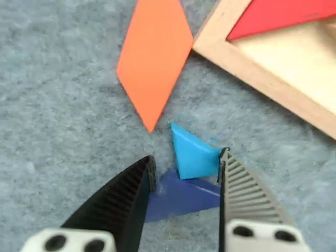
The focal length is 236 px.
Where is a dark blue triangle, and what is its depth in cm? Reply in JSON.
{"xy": [182, 194], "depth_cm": 13.8}
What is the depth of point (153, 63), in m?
0.099
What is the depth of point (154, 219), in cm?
15.0
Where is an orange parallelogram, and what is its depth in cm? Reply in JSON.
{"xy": [155, 58], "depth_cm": 9.7}
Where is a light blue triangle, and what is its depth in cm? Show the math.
Location: (193, 154)
Opposite edges: (174, 151), (212, 146)
Apparent size = √((212 − 174)² + (151 − 146)²) = 38 px
Physical size ≈ 2.0 cm
Depth = focal length × physical size / apparent size = 236 × 2.0 / 38 = 12.4 cm
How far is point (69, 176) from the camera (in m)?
0.145
